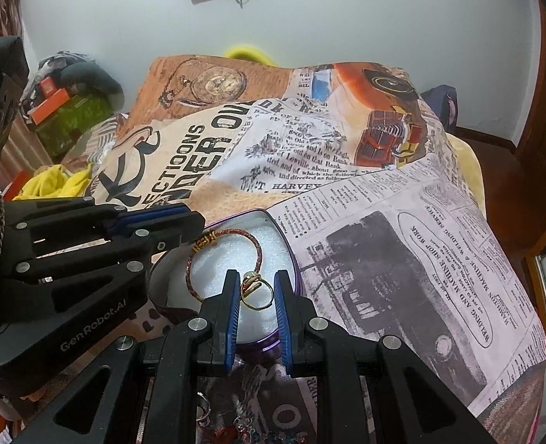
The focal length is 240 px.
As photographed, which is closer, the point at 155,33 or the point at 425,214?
the point at 425,214

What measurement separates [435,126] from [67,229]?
50.6 cm

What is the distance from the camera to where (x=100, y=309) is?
6.0 centimetres

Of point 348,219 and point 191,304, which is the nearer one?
point 191,304

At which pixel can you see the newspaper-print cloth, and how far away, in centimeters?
(397,234), 17.3 centimeters

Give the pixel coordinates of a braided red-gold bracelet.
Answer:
(257, 246)

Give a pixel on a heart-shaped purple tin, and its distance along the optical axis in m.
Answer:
(292, 258), 0.145 m

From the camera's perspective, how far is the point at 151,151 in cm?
28.0

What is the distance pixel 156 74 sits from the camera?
1.660ft

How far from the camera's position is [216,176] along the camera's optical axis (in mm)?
230

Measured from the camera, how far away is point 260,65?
0.669 metres

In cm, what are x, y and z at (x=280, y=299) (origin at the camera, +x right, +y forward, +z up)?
(0.3, 9.6, -3.2)

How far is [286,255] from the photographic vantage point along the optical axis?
14.7cm

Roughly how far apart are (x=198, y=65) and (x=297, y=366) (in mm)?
643

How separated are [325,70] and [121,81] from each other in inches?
56.07

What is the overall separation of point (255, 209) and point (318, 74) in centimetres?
57.0

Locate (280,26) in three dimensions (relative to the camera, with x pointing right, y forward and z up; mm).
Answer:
(65, 945, 1010)

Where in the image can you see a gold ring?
[257,293]

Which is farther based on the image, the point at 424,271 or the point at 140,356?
the point at 424,271

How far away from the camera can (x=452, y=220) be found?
0.573ft

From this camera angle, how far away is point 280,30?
37.90 inches
